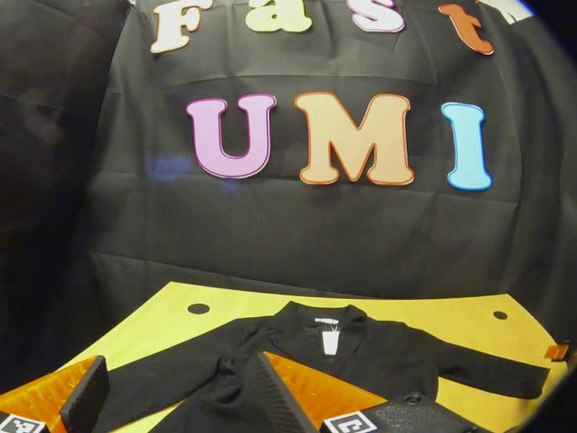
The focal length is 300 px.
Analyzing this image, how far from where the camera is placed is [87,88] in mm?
748

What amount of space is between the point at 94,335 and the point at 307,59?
4.547 feet

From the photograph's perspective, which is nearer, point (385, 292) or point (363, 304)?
point (363, 304)

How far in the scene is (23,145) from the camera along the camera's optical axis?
0.49 metres

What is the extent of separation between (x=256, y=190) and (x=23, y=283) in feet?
2.51

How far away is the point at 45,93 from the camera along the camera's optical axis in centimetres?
53.4

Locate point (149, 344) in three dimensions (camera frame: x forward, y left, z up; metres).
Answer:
(0.442, 0.239, -0.275)

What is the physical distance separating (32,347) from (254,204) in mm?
868

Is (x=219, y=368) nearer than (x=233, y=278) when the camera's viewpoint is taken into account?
Yes

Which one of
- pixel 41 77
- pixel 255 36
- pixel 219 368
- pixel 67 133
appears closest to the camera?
pixel 219 368

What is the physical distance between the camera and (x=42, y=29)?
1.406 feet

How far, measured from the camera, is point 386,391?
0.38 meters

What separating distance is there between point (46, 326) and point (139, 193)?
633 millimetres

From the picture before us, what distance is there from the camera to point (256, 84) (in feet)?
2.76

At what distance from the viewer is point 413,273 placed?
84.4 centimetres

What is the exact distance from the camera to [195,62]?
2.855ft

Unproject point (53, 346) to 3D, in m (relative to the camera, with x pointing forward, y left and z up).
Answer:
(0.614, 0.715, -0.505)

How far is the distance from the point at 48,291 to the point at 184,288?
447 mm

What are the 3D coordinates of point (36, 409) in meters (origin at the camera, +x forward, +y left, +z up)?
(0.048, 0.077, -0.080)

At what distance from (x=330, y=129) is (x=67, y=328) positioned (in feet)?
3.78

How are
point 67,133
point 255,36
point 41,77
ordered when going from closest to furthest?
point 41,77 → point 67,133 → point 255,36

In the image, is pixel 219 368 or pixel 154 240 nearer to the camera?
pixel 219 368

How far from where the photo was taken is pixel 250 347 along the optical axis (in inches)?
19.15
